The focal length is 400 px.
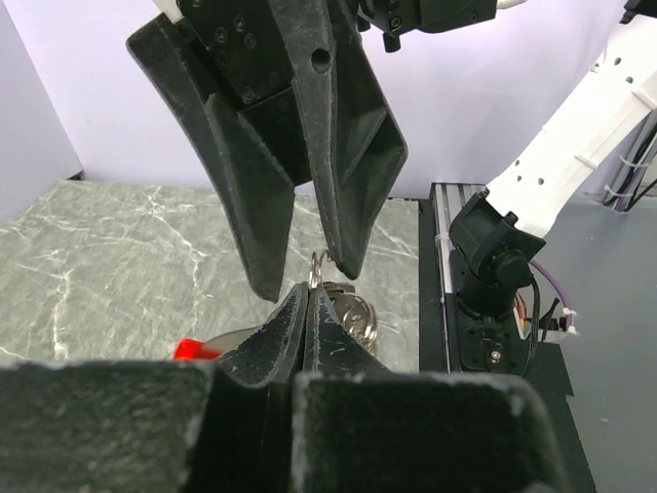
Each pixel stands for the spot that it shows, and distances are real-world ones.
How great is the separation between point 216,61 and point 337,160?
70 mm

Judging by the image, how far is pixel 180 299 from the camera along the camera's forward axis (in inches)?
21.33

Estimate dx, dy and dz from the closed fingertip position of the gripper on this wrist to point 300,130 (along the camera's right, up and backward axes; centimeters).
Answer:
(-0.7, 7.4, -4.1)

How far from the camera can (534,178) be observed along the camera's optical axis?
1.253ft

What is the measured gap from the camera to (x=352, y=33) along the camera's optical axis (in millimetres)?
153

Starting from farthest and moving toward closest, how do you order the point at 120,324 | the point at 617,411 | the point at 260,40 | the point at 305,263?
the point at 305,263, the point at 120,324, the point at 617,411, the point at 260,40

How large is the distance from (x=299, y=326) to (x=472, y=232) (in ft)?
1.177

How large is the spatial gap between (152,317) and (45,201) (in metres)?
0.411

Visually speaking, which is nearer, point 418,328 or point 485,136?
point 418,328

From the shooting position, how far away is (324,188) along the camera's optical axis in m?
0.144

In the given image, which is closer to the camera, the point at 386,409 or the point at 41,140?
the point at 386,409

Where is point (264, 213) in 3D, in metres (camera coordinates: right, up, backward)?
(-0.027, 0.016, -0.175)

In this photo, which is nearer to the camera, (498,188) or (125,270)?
(498,188)

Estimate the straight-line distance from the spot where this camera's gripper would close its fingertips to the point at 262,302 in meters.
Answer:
0.396

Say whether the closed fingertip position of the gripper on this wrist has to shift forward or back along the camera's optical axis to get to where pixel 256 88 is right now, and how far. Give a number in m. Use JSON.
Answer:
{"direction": "forward", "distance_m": 0.026}

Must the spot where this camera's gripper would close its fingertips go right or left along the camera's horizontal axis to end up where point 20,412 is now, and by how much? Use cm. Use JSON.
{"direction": "left", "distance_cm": 1.8}

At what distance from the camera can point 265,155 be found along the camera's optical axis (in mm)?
190

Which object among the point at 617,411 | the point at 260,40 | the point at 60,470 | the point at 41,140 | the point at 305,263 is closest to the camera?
the point at 60,470

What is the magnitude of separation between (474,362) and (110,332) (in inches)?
17.36

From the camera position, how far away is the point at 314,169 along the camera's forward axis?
145 millimetres

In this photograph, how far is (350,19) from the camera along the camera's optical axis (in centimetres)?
15.1

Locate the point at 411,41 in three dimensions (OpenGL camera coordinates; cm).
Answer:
(12.5, 30.8, -59.2)

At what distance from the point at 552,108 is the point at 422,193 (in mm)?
248

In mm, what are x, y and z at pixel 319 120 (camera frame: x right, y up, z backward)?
(-3, 46, -143)

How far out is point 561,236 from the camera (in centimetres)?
60.9

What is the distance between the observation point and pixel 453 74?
2.014ft

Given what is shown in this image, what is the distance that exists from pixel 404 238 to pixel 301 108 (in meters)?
0.499
